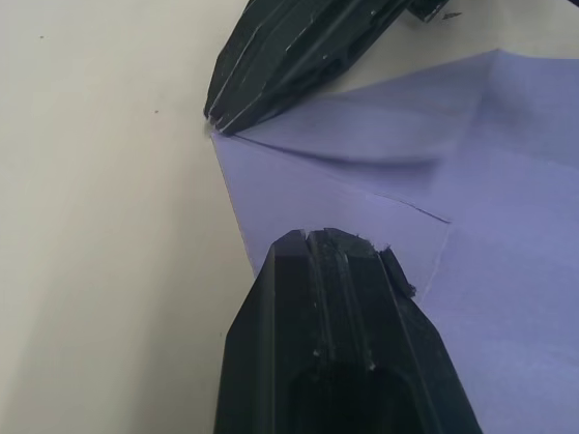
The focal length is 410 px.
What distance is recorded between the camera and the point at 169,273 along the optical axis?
0.10m

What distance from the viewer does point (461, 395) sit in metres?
0.06

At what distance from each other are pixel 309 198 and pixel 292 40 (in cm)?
3.8

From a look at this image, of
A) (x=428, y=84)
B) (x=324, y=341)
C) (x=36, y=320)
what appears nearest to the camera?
(x=324, y=341)

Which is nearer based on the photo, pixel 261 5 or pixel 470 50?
pixel 261 5

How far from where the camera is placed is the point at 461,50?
0.14m

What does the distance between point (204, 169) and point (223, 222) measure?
1.7cm

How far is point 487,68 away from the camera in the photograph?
124mm

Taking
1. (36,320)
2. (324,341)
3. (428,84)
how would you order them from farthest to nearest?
(428,84) → (36,320) → (324,341)

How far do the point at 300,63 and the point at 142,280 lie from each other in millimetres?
64

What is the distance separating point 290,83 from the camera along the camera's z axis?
0.336 ft

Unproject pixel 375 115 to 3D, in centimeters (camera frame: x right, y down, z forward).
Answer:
(2.4, -2.9, 11.6)

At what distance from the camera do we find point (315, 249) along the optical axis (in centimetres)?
7.6

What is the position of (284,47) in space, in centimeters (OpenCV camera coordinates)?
(-0.1, -4.1, 9.6)

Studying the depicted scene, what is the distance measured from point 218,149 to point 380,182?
0.145ft

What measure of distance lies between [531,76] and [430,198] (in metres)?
0.06

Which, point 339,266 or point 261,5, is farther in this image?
point 261,5

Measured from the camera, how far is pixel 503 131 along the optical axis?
4.59 inches

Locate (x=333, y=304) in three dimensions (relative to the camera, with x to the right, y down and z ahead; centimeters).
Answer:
(0.7, 1.3, 6.4)

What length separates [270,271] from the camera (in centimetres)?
7.1

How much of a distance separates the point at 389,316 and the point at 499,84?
9.3 cm

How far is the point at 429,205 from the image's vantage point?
105 mm

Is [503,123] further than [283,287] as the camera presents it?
Yes
